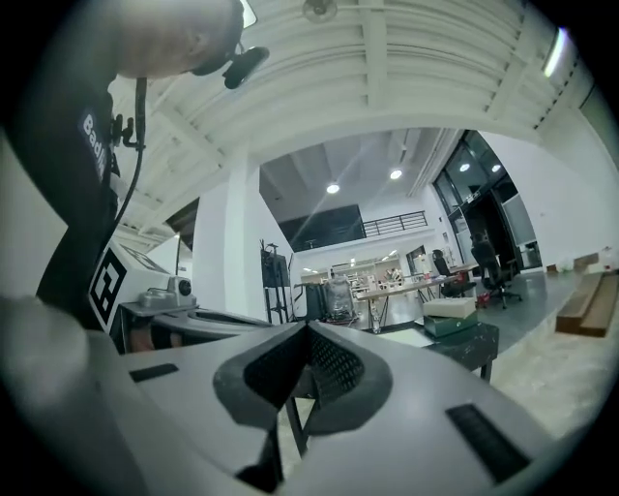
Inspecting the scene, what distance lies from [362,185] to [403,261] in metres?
3.660

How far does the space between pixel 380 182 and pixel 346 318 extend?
544.8 centimetres

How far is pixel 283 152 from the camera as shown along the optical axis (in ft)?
4.925

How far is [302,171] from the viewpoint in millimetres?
4619

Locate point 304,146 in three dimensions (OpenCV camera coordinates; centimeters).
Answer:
(-6.6, -118.5, 145.3)

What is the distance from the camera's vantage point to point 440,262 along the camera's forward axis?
199.5 centimetres

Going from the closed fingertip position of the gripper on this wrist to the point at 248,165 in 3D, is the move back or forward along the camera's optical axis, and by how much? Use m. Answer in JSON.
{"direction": "forward", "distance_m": 1.232}

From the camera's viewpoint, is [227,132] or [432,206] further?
[432,206]

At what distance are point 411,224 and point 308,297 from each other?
5567 millimetres

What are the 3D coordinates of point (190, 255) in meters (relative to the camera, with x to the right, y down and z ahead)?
(-2.919, 0.106, 2.962)

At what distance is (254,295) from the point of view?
111.4 centimetres

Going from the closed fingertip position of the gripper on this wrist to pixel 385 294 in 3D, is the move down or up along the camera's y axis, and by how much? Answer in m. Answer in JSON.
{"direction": "down", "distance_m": 0.332}

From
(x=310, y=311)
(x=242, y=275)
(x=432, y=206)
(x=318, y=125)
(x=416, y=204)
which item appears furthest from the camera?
(x=416, y=204)

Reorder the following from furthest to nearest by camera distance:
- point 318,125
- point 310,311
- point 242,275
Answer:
point 310,311, point 318,125, point 242,275

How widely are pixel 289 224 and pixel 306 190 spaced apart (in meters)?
1.870

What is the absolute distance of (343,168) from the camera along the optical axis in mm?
4708

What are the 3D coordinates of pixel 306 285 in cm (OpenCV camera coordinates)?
(-9.6, 84.9, 353.2)

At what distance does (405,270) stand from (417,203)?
3228 mm

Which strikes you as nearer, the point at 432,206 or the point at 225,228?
the point at 225,228

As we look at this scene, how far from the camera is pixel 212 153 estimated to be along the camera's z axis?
4.373 ft

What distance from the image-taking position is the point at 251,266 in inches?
45.74

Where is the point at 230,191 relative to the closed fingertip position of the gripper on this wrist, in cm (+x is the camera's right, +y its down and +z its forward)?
(-77.2, -63.8, 116.5)

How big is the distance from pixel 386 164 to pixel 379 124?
4.352 meters

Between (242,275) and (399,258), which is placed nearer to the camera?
(242,275)

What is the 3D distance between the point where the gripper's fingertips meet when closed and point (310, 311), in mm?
3560

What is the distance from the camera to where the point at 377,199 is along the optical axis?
6280 mm

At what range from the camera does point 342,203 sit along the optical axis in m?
6.565
